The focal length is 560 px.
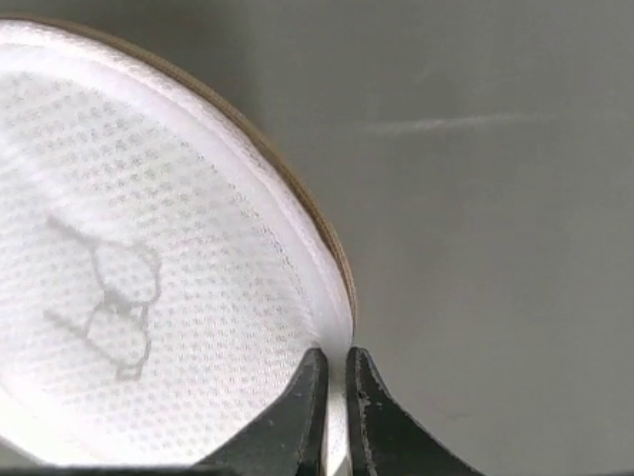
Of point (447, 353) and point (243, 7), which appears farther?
point (447, 353)

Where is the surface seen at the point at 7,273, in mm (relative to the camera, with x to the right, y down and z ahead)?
(-90, 11, 169)

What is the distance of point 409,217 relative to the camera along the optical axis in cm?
22.1

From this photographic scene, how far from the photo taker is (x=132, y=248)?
15.5 centimetres

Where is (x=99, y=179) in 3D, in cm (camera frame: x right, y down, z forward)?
(-5.6, -1.5, 14.9)

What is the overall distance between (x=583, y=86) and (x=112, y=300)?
180mm

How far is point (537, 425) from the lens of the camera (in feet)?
0.85

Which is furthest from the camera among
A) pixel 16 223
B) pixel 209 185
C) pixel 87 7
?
pixel 87 7

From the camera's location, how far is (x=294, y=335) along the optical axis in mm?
146

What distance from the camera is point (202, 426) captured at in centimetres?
16.6

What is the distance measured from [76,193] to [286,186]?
59 mm

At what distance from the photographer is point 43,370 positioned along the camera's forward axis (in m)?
0.18

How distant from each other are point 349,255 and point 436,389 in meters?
0.08

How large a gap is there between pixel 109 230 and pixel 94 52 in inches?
1.81

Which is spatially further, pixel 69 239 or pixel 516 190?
pixel 516 190

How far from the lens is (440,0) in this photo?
19.6 cm

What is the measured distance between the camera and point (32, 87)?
143 millimetres

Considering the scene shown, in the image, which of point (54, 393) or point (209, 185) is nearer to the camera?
point (209, 185)

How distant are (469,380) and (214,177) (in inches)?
6.47

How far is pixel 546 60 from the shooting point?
20.3cm

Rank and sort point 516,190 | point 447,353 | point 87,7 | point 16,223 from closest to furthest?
point 16,223 → point 87,7 → point 516,190 → point 447,353

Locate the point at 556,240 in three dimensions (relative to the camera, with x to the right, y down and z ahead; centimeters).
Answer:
(9.9, 0.1, 22.6)

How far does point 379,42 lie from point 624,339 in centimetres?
17.0
